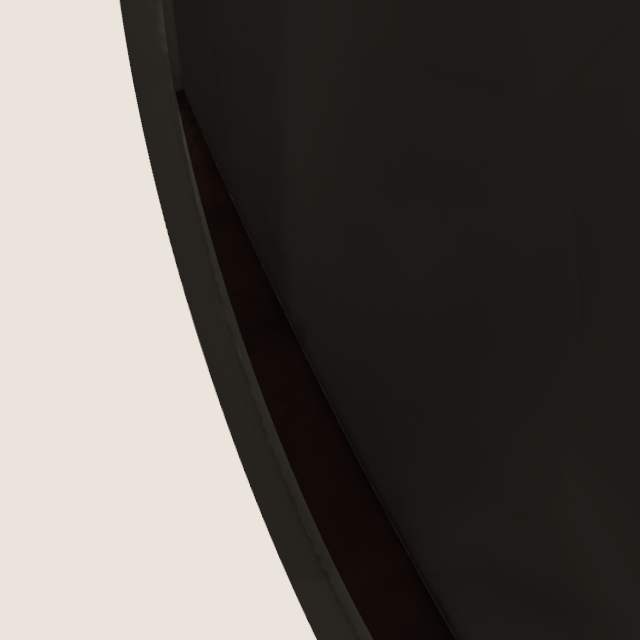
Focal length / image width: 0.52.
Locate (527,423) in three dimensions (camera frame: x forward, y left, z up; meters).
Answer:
(0.201, -0.151, -0.075)

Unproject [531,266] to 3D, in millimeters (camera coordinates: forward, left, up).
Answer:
(167, -125, 32)

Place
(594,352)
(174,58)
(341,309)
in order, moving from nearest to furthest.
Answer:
(594,352) → (341,309) → (174,58)

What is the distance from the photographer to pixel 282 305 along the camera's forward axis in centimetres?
100.7

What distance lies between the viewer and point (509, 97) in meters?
0.134

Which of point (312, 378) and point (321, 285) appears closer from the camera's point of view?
point (321, 285)

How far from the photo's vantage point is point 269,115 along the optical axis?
1.783 feet

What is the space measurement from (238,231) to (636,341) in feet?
4.342

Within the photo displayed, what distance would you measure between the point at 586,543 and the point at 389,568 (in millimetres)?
523

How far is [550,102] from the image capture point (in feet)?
0.369

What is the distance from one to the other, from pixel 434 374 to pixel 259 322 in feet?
2.365

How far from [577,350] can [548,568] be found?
0.213m

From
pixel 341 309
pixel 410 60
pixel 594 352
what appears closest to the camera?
pixel 594 352

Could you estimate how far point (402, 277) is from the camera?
1.036 feet

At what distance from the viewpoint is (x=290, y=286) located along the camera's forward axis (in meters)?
0.815

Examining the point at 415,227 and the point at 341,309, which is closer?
the point at 415,227

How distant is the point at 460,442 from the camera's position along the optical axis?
294 millimetres

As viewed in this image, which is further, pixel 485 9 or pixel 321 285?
pixel 321 285

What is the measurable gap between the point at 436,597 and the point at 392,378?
0.497 metres

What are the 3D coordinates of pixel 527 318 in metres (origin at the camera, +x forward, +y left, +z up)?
(0.182, -0.131, 0.001)

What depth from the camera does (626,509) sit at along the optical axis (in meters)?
0.116

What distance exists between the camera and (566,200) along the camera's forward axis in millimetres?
130

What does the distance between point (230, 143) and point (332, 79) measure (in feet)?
3.059
